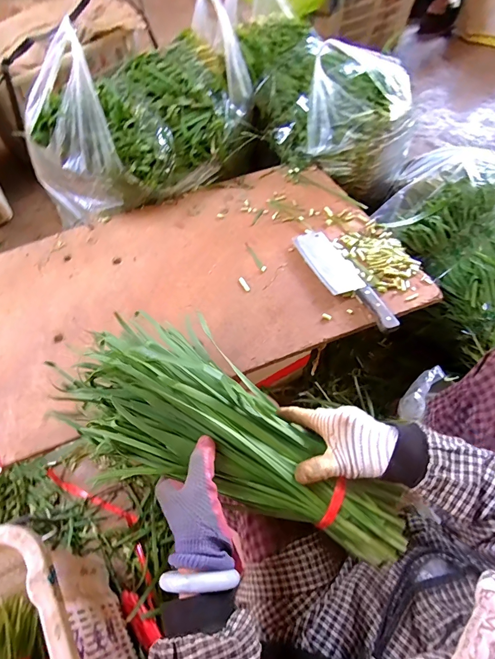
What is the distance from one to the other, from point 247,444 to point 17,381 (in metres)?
0.447

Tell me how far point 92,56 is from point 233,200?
117.5 centimetres

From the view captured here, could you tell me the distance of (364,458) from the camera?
14.68 inches

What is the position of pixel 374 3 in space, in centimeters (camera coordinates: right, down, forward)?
(65.4, -169.9, 206.0)

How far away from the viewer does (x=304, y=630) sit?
35.3 centimetres

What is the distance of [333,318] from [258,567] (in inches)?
15.96

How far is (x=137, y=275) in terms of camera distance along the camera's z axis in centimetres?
71.6

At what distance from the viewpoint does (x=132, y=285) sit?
2.295 feet

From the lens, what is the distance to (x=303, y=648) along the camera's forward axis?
1.112 feet

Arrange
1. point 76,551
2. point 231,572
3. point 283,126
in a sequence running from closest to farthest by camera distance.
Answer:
point 231,572 → point 76,551 → point 283,126

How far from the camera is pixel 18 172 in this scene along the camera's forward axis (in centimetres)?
155.8

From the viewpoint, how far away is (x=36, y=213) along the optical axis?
4.865 feet

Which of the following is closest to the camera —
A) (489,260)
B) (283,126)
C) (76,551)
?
(76,551)

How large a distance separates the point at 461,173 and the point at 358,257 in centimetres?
43.3

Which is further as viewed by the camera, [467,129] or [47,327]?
[467,129]

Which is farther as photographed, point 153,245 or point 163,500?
point 153,245

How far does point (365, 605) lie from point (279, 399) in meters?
0.495

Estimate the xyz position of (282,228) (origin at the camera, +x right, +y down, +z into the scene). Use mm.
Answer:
(71, -213, 790)

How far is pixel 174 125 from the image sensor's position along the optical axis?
2.743 ft

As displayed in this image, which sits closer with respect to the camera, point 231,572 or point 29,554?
point 231,572

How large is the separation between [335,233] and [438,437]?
1.688 ft

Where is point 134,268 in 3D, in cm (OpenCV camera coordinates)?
(-23.6, -12.2, 72.9)

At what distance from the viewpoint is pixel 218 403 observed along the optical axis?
15.30 inches
